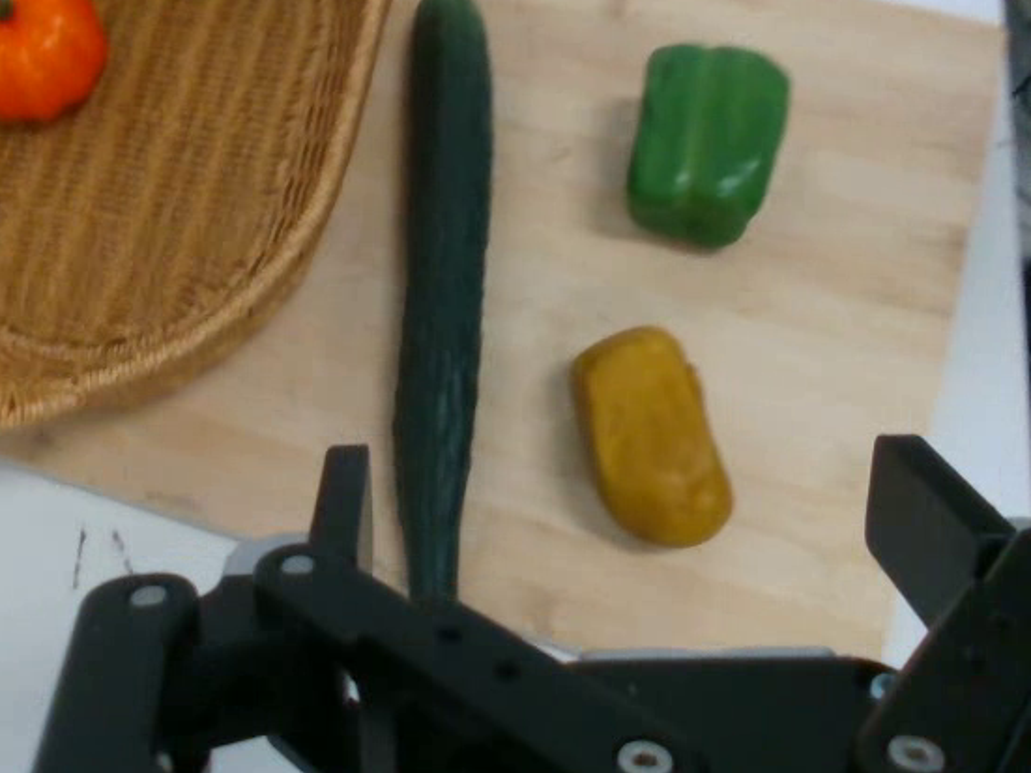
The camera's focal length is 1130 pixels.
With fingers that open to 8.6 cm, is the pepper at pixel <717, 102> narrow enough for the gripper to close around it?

yes

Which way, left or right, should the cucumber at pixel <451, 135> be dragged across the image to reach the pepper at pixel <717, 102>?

right

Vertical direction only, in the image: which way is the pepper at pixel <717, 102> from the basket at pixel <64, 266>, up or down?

up

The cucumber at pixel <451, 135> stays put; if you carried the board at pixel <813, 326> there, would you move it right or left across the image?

left

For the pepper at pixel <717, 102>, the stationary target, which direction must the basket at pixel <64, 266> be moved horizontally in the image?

right

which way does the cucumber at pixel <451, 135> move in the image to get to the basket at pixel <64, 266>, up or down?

down

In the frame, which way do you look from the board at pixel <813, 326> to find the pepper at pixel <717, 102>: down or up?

up

